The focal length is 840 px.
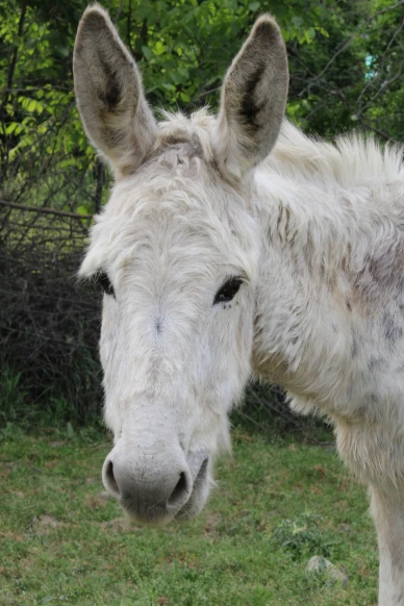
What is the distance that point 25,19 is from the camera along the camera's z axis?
787 centimetres

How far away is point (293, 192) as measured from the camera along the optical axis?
9.24ft

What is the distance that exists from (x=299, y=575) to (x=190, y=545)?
795mm

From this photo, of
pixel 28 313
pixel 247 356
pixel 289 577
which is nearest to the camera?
pixel 247 356

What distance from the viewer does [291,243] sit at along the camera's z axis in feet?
8.88

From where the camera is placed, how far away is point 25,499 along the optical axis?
5.93m

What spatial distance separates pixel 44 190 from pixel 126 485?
20.0ft

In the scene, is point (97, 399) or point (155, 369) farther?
point (97, 399)

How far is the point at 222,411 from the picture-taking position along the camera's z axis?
7.85 feet

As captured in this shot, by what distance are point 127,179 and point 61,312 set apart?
5092mm

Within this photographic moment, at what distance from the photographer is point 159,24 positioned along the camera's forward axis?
23.7 feet

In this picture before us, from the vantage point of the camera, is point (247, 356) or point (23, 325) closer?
point (247, 356)

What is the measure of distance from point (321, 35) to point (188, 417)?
836 centimetres

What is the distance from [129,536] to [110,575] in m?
0.54

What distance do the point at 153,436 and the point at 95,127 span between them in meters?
1.04

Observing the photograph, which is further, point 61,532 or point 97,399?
point 97,399

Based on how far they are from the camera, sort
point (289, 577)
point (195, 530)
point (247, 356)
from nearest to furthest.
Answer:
point (247, 356) < point (289, 577) < point (195, 530)

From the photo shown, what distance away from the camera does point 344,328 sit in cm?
272

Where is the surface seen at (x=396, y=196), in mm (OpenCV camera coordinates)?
(684, -376, 2963)

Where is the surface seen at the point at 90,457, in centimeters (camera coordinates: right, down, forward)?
(-91, 126, 681)

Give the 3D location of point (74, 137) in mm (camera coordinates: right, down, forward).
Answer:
(-1157, -1496, 7755)

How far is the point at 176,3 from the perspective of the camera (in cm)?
753

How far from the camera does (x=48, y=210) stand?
294 inches
